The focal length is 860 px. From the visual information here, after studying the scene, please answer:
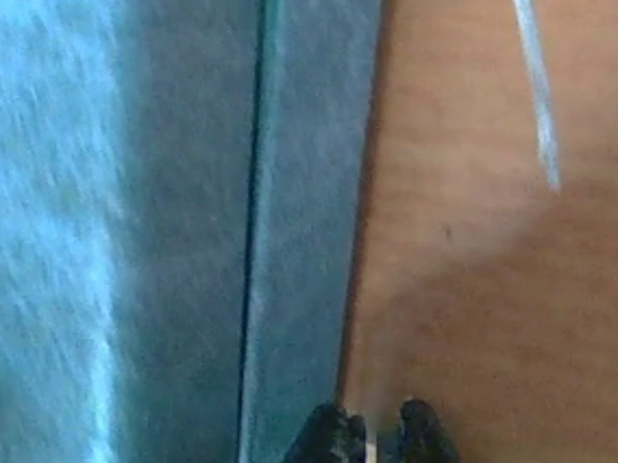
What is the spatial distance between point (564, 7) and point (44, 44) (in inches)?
1.74

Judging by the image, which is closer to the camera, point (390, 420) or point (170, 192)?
point (170, 192)

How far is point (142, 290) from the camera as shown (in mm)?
71

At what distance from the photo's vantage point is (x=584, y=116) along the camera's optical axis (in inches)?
2.96

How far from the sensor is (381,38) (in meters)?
0.085

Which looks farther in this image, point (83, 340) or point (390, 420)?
point (390, 420)

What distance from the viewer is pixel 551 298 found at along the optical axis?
3.26 inches

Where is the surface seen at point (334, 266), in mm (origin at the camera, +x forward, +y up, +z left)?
(91, -4, -3)

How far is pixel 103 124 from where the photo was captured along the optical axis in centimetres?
6.5

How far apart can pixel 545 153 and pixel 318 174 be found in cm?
2.2

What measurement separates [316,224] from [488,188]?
17 millimetres

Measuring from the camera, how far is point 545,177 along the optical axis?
0.079m

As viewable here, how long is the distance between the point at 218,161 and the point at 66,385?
0.076 ft

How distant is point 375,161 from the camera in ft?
0.297

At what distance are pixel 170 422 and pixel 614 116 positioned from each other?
0.157ft

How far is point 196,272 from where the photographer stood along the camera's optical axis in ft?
0.246

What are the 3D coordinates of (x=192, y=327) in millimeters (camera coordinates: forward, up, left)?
(77, -8, 10)

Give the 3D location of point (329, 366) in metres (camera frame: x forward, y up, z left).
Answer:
(0.096, -0.015, -0.002)

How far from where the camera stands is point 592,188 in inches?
3.02

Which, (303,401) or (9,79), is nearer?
(9,79)

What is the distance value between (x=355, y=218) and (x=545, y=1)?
30mm
